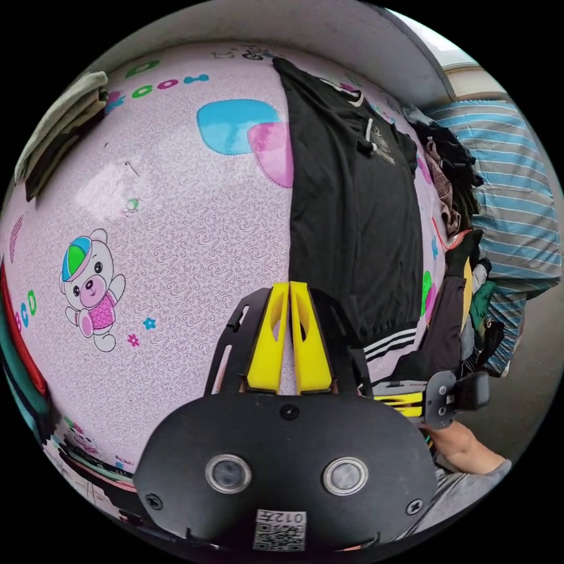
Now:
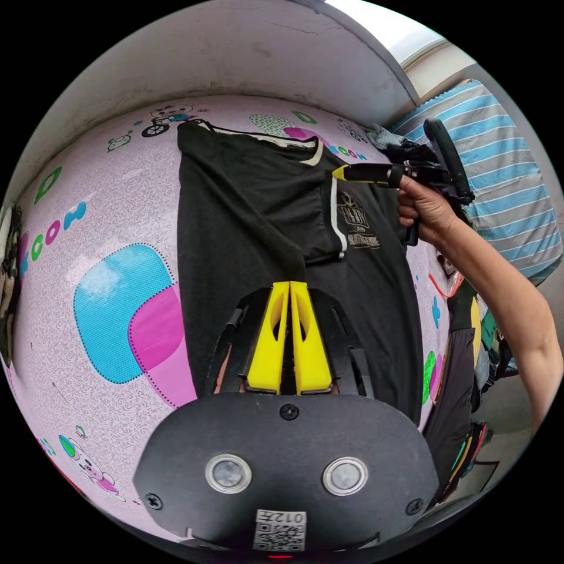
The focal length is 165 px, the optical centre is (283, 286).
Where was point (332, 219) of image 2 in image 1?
[367, 136]
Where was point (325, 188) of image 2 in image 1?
[365, 121]
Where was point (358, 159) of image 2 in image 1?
[389, 120]
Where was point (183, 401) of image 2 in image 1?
[276, 172]
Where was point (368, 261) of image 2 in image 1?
[387, 166]
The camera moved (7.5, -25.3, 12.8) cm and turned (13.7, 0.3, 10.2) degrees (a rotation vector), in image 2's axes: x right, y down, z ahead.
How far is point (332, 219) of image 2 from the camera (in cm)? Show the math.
Same point in image 1: (367, 136)
Lens distortion: too large to triangulate
Depth ≈ 27.7 cm
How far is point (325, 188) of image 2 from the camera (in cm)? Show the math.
Same point in image 1: (365, 121)
Lens distortion: too large to triangulate
Depth ≈ 29.6 cm
